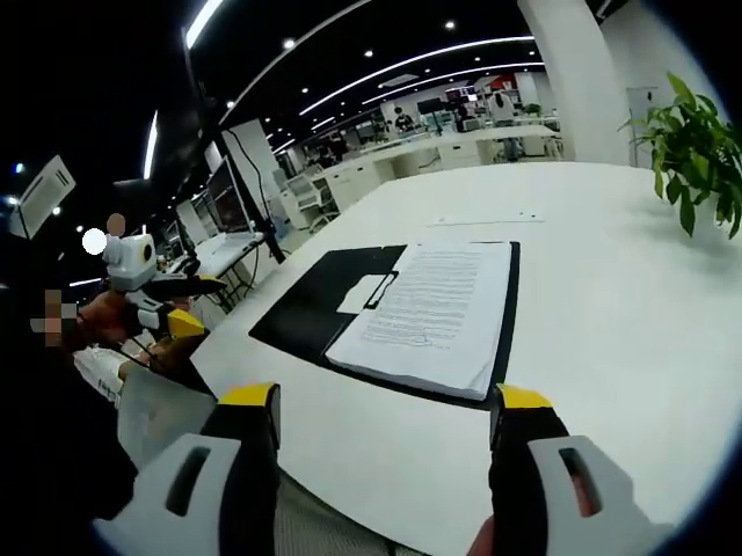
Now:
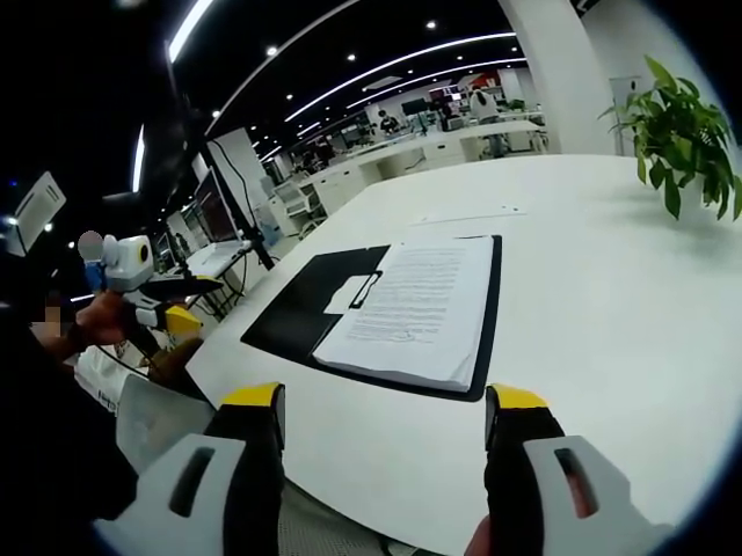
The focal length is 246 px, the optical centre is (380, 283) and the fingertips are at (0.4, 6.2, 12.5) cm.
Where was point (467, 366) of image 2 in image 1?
[485, 374]
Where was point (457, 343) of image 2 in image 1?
[475, 350]
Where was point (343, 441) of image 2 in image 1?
[354, 445]
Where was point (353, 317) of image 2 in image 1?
[367, 318]
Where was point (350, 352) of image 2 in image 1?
[364, 354]
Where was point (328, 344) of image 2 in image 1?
[341, 344]
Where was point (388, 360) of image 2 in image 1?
[404, 365]
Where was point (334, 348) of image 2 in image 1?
[347, 348]
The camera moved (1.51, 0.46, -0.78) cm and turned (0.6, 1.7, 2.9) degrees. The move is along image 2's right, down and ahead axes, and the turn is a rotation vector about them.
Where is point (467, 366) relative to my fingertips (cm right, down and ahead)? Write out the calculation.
In image 1: (485, 374)
Lens distortion: too large to triangulate
Depth by eye ≈ 23.4 cm
Right of the camera ≈ 9.1 cm
Down from the camera ≈ 8.7 cm
Offset = (right, down, depth) − fingertips = (9.1, 8.7, 23.4) − (0.4, 6.2, 12.5) = (8.7, 2.5, 10.9) cm
Is that point where the fingertips would close? no
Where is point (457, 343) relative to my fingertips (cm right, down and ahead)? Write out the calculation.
In image 1: (475, 350)
Lens distortion: too large to triangulate
Depth by eye ≈ 26.2 cm
Right of the camera ≈ 8.7 cm
Down from the camera ≈ 6.8 cm
Offset = (right, down, depth) − fingertips = (8.7, 6.8, 26.2) − (0.4, 6.2, 12.5) = (8.3, 0.6, 13.7) cm
Is that point where the fingertips would close? no
